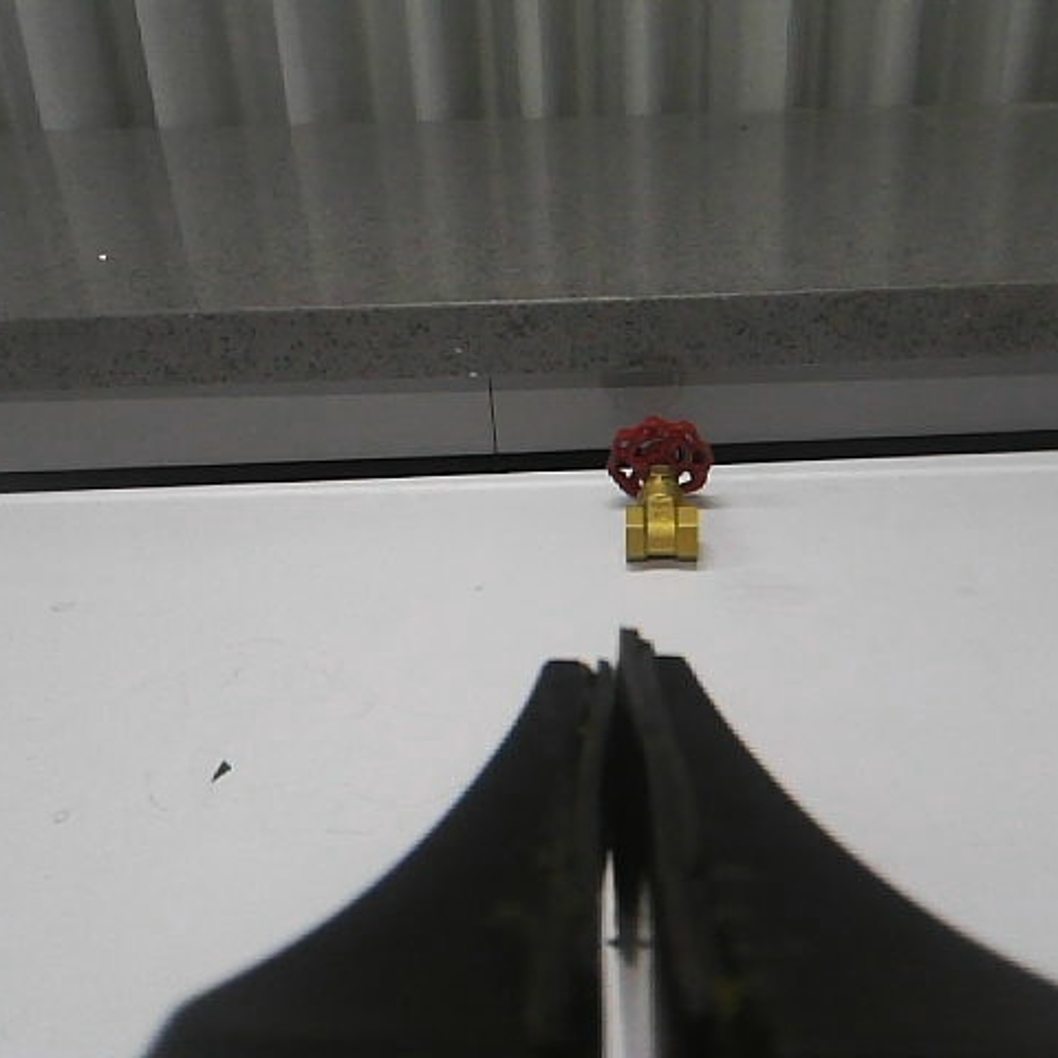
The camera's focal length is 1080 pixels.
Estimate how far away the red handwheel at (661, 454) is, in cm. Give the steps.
Physical span ~ 4.9 cm
Edge pixels: (611, 457), (710, 453)
Span in the image = sqrt((710 - 611)**2 + (457 - 453)**2) = 99 px
Depth = focal length * physical span / span in the image = 1080 * 4.9 / 99 = 53.5 cm
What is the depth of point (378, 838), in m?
0.350
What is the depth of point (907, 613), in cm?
45.2
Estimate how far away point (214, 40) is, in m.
1.035
